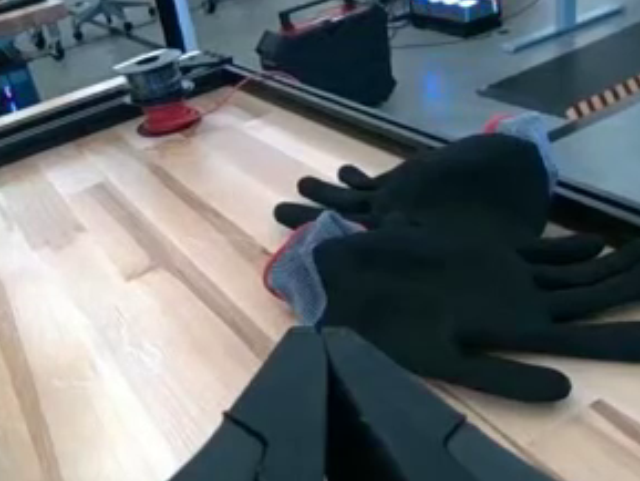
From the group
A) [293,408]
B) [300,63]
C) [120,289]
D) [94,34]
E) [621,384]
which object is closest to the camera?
[293,408]

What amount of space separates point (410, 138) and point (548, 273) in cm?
19.9

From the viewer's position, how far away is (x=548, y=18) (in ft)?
11.306

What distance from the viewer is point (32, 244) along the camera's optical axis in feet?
1.729

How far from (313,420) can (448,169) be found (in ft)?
1.171

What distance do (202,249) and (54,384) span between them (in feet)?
0.457

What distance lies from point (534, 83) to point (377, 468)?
9.683ft

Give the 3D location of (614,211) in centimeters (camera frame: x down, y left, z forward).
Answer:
(-1.5, -15.7, 39.6)

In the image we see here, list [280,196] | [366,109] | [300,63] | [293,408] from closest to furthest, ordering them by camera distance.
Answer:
1. [293,408]
2. [280,196]
3. [366,109]
4. [300,63]

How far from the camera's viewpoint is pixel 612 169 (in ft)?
7.353

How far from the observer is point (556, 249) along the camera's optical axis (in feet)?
1.234

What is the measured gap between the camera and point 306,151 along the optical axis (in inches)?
22.90

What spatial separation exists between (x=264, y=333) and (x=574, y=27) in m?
3.309

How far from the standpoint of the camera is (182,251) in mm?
479

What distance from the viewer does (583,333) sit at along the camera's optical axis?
0.330m

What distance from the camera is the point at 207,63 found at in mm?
786

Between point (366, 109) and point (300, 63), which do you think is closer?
point (366, 109)

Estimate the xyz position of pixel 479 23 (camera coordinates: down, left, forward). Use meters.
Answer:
(-1.020, -0.741, 3.421)

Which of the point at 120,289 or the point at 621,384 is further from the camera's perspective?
the point at 120,289

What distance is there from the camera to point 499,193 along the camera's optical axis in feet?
1.308

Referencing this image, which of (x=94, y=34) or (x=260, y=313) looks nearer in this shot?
(x=260, y=313)

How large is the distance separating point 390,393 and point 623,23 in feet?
11.741

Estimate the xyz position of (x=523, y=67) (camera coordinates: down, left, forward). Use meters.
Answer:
(-0.709, -0.828, 2.999)
